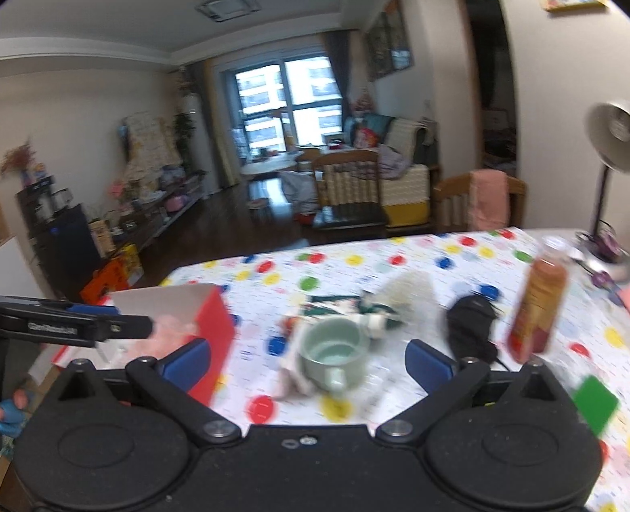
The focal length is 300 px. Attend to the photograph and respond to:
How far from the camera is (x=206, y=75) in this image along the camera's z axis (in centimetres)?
394.9

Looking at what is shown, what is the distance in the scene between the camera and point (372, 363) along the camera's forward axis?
1.247 feet

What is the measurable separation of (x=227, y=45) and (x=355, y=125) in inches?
88.37

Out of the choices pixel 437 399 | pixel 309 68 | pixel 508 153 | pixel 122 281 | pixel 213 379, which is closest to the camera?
pixel 437 399

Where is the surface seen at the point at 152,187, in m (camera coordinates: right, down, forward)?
(-1.989, -0.862, 3.250)

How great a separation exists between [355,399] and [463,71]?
2200 mm

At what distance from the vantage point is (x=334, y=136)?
4490 mm

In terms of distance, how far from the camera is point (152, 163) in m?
3.297

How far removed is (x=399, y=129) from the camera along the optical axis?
217.0cm

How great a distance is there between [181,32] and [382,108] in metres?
2.823

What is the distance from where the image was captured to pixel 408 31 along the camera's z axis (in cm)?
181.0

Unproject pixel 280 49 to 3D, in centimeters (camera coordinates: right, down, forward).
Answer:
(-52.9, -326.4, 391.5)

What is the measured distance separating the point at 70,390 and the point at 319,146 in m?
4.819

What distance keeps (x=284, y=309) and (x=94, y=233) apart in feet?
7.936

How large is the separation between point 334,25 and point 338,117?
1611 millimetres

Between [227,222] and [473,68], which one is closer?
[473,68]

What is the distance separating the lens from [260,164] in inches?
143.29

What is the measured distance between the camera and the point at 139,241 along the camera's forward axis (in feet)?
8.819

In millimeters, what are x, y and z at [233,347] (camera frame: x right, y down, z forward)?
(-137, 153, 476)

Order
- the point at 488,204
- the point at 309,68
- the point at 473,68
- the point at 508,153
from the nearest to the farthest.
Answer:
the point at 488,204, the point at 473,68, the point at 508,153, the point at 309,68

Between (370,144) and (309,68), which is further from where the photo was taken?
(309,68)

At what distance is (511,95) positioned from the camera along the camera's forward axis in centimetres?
280.9
